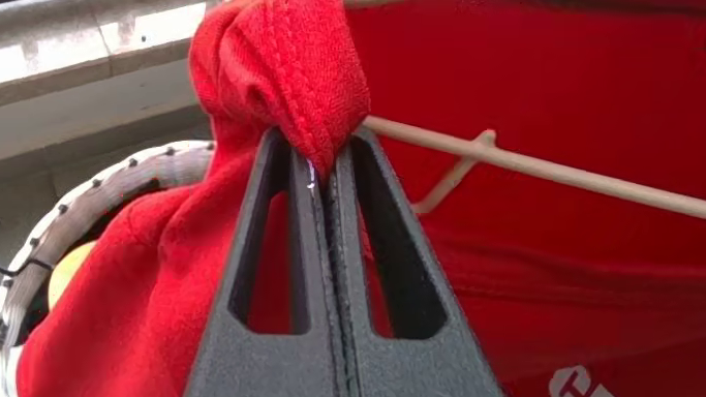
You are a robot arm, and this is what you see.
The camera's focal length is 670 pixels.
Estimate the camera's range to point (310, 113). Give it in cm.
Around 10.9 centimetres.

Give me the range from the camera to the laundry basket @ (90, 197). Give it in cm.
Around 61.5 centimetres.

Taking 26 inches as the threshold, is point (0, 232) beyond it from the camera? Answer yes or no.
Yes.

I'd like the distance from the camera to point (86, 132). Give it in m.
Around 0.868 metres.

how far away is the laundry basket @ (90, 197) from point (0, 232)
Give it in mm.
Around 340 millimetres.

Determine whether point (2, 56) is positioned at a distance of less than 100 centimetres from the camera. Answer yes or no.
Yes.

